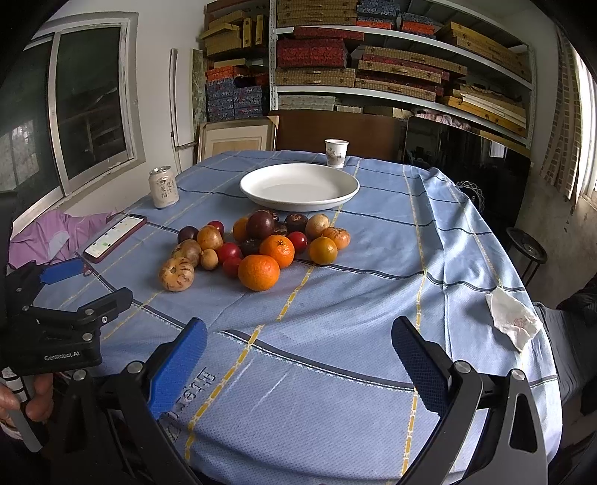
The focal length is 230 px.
> If I'm looking through this camera, how far away is the empty white plate seen at column 299, row 187? Measure in inches. Tell me briefly.
Its depth is about 20.7 in.
> What is the depth separation between the phone seen at column 114, row 236 and the drink can seen at column 163, row 187, the farther of the two? Measure in inches. Tell me briefly.
Looks like 3.1 in.
> How far does point column 165, row 382 lie from the point of view of this shot? Measure in inches. Tell me briefly.
Maybe 2.5 in.
> Let me know the depth of point column 312, row 387. Measure in inches. Tell me briefly.
Around 6.6 in.
> Range to the paper cup seen at column 336, row 152? Measure in inches. Tell me briefly.
Roughly 25.2 in.
> Say the depth of point column 485, row 272. Measure in inches. Tell me briefly.
Roughly 11.3 in from the viewpoint.
> Please report the distance between the lens and point column 434, row 121. Measure in inches. Tell me briefly.
Maybe 40.1 in.
